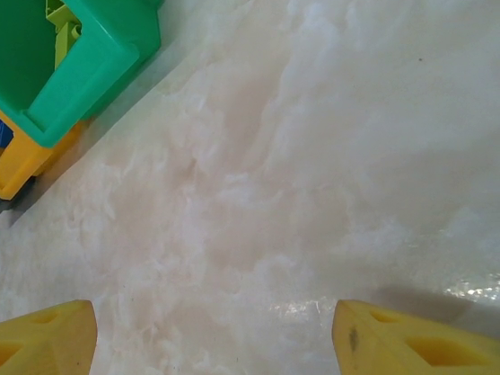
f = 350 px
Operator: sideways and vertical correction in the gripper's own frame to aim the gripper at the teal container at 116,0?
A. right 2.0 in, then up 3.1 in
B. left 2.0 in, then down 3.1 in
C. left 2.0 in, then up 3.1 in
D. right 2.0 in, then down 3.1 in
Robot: C
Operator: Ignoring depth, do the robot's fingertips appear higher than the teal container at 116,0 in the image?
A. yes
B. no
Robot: B
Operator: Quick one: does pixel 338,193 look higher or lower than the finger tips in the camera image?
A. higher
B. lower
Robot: A
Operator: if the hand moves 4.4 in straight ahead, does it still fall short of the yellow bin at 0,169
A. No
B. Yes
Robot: B
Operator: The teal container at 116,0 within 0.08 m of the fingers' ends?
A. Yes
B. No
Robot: B
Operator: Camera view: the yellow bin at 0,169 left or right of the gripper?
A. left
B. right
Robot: A
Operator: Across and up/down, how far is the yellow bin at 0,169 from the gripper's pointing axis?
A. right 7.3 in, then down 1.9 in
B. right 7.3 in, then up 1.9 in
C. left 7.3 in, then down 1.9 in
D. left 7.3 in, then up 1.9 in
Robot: C
